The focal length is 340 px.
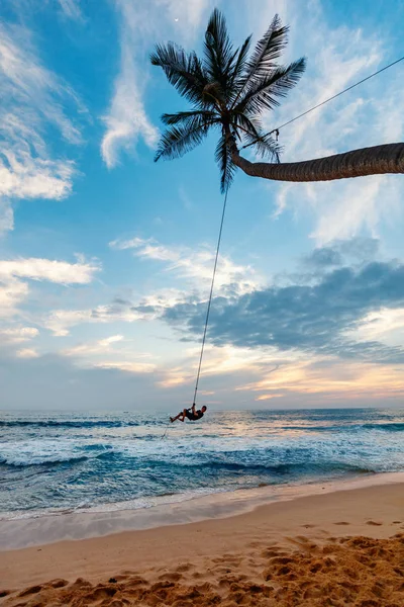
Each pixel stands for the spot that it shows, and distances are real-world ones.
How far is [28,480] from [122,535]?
22.5 ft

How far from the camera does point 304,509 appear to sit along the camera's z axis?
8.10 meters

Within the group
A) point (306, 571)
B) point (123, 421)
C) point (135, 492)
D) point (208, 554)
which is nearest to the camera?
point (306, 571)

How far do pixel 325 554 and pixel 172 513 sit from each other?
4.02 m

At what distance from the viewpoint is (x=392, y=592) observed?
12.3 feet

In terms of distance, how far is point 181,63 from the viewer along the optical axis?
9133 mm

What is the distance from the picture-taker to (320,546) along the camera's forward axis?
548cm

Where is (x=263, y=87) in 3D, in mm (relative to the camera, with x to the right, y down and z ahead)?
(1641, -5791, 9195)

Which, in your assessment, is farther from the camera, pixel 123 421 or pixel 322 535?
pixel 123 421

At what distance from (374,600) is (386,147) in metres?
4.97

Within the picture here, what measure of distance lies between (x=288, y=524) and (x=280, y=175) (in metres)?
6.83

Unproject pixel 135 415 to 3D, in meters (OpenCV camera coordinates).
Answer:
(-12.43, 20.96, 64.31)

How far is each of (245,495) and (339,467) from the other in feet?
19.6

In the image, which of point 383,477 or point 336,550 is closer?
point 336,550

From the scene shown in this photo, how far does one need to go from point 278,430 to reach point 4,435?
23.5 metres

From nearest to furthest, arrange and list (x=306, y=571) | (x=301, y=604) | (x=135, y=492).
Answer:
(x=301, y=604) → (x=306, y=571) → (x=135, y=492)

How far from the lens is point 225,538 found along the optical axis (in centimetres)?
625

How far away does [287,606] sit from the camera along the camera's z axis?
142 inches

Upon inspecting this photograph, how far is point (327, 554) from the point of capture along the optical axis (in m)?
5.02

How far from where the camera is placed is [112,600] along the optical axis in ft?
12.8

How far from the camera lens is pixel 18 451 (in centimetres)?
1772

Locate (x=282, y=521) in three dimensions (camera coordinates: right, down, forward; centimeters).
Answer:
(169, 457, 719)

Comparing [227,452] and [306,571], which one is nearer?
[306,571]
